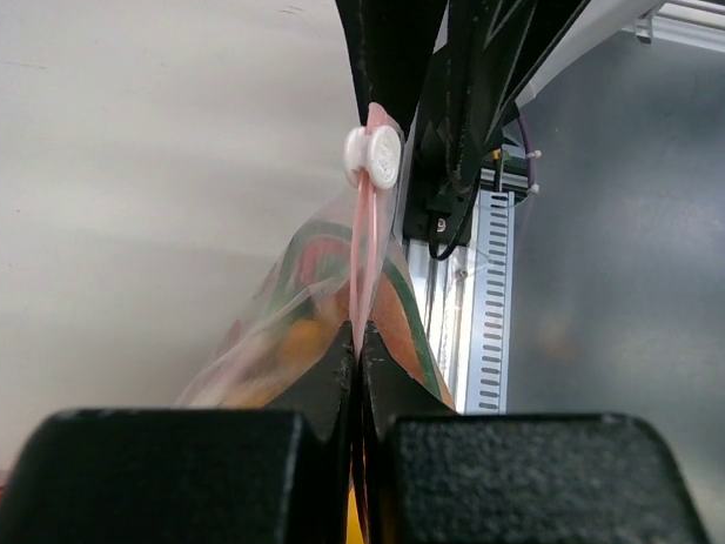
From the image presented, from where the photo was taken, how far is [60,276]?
419 mm

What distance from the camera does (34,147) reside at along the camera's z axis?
457mm

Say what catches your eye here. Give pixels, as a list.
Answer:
- pink zipper (363, 250)
- slotted cable duct (491, 296)

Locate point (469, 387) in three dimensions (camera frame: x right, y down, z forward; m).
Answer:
(0.101, 0.109, 0.434)

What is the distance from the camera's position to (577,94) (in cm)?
56.6

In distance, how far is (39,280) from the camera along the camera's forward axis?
41.6 centimetres

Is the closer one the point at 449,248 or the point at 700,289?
the point at 449,248

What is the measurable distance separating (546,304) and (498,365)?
3.37 inches

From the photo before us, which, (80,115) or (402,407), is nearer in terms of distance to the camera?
(402,407)

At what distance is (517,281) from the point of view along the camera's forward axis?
18.70 inches

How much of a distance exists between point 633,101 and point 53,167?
669 millimetres

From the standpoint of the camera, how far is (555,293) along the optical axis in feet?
1.561

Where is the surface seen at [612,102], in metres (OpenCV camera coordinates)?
(0.312, -0.211, 0.569)

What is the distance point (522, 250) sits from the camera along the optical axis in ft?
1.596

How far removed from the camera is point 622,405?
446 mm

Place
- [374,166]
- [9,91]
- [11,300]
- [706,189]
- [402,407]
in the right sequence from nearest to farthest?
[402,407] < [374,166] < [11,300] < [9,91] < [706,189]

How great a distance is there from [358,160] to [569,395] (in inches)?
16.15

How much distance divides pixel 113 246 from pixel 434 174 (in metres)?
0.327
